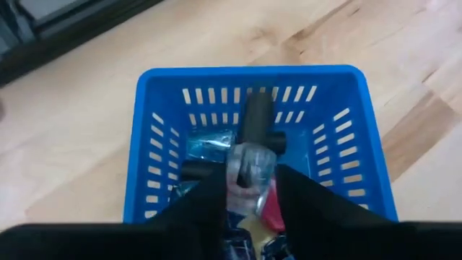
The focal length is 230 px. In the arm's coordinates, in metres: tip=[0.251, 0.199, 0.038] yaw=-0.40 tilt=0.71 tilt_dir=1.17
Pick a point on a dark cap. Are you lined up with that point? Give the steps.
Dark cap: at (276, 142)
Where the gripper would land if lowered straight down: (254, 173)
Gap right in the picture ≈ 0.014 m
Gap up in the picture ≈ 0.018 m
Picture right, in the arm's axes = (cos(yaw), sin(yaw)) = (cos(-0.40), sin(-0.40)) = (0.921, -0.389)
Picture up, in the arm's axes = (-sin(yaw), cos(yaw)) = (0.389, 0.921)
Move = gap right × picture right + gap up × picture up = 0.014 × (0.921, -0.389) + 0.018 × (0.389, 0.921) = (0.020, 0.011) m
Target = tip + move = (0.251, 0.199) + (0.020, 0.011) = (0.271, 0.210) m
Distance to move = √(0.020² + 0.011²) = 0.023 m
Lined up (within 0.02 m)? 0.023 ≥ 0.02, so no
